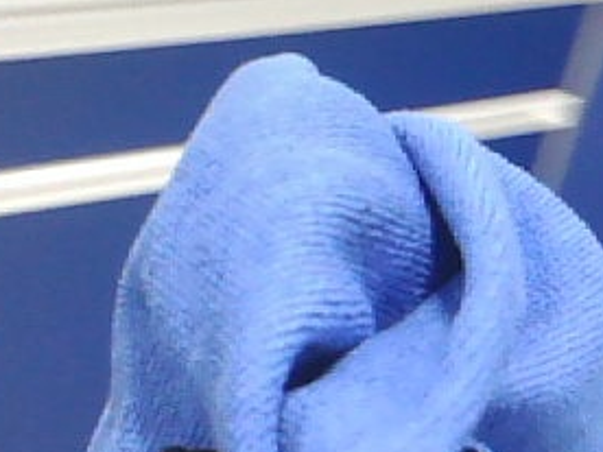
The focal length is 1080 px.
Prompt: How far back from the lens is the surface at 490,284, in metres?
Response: 0.115 metres

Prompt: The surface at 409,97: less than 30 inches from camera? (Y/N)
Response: N

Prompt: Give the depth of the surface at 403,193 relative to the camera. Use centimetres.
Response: 12.6 centimetres

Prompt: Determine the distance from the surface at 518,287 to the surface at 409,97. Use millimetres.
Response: 895 millimetres

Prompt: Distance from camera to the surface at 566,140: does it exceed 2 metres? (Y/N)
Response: N

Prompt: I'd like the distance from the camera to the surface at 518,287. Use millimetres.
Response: 117 millimetres

